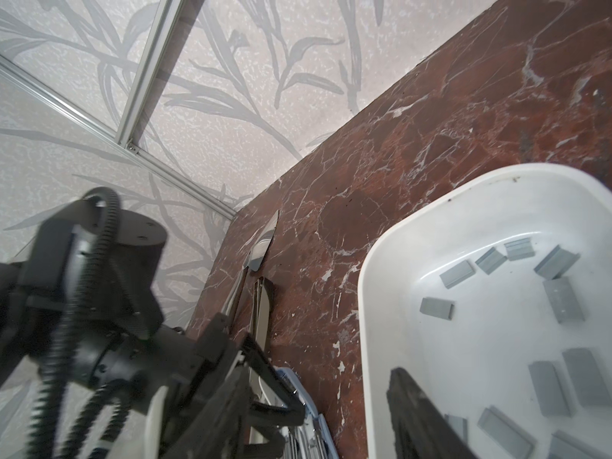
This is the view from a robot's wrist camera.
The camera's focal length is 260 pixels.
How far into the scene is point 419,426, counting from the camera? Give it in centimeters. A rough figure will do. It's 7 cm away.
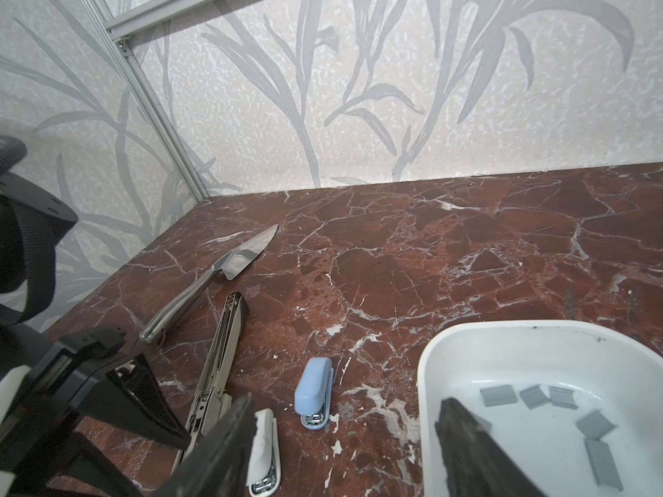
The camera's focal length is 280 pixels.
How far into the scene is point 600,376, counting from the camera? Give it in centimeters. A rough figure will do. It's 21 cm away.
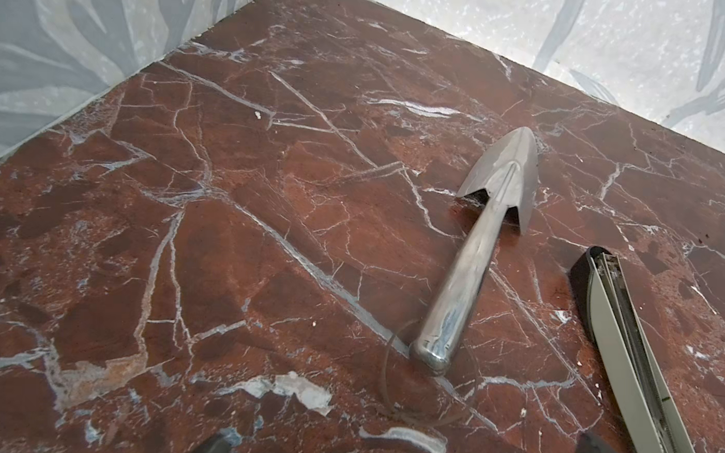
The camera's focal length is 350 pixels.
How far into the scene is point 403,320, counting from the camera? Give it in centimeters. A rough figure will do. It's 21 cm away.
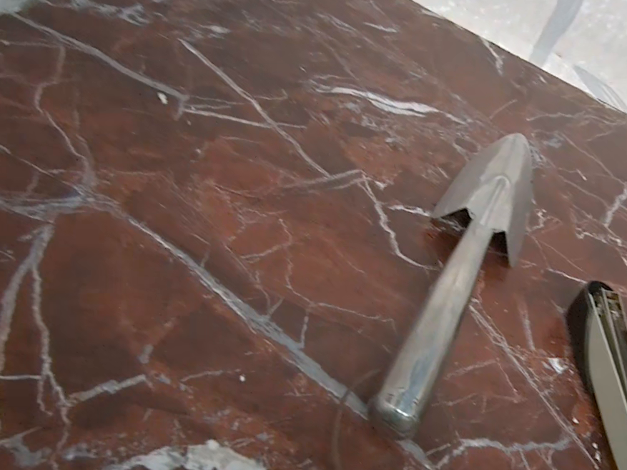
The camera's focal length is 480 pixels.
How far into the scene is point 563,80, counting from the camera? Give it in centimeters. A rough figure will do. It's 53 cm away.
